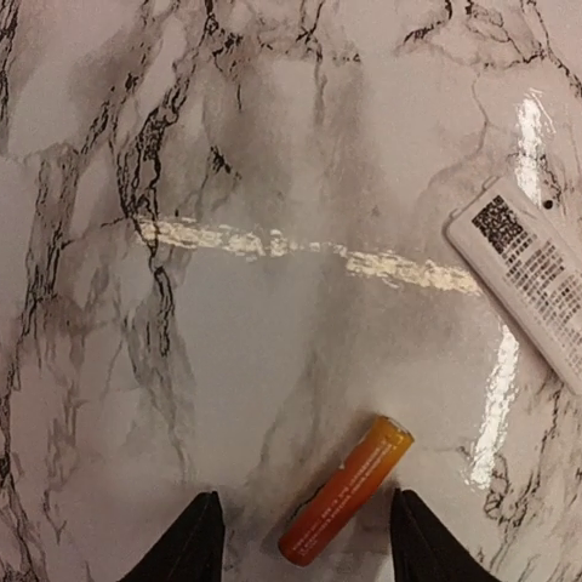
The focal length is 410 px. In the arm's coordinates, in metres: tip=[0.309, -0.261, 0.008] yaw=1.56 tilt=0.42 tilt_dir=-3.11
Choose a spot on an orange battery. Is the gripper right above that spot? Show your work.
Orange battery: pixel (374, 457)
Going straight down, the gripper lands at: (306, 512)
Offset right in the image: about 0.016 m
Offset up in the image: about 0.016 m
Image right, in the arm's axes = (cos(yaw), sin(yaw)) = (cos(1.56), sin(1.56)) = (0.011, 1.000)
Image up, in the arm's axes = (-sin(yaw), cos(yaw)) = (-1.000, 0.011)
Move = offset right * image right + offset up * image up = 0.016 * (0.011, 1.000) + 0.016 * (-1.000, 0.011) = (-0.016, 0.016) m
New position = tip + move = (0.309, -0.261) + (-0.016, 0.016) = (0.293, -0.245) m
Length of the move = sqrt((-0.016)^2 + 0.016^2) = 0.023 m
Lined up (within 0.02 m)? 0.023 >= 0.02, so no
